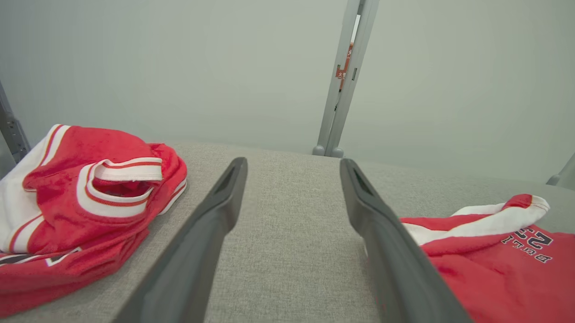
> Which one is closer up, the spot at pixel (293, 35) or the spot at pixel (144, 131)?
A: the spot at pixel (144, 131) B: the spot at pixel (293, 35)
B
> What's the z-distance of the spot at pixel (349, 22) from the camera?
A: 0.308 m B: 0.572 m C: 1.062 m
B
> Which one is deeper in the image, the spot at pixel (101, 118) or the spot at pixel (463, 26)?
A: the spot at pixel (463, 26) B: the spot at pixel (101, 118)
B
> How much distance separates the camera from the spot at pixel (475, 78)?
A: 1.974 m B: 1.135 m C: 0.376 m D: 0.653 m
D
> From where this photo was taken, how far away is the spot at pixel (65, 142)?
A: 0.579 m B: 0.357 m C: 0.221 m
C
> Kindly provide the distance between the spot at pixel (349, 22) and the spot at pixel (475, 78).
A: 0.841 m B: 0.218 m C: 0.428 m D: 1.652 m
C
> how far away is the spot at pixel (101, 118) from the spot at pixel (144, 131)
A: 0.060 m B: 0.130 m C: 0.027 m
B
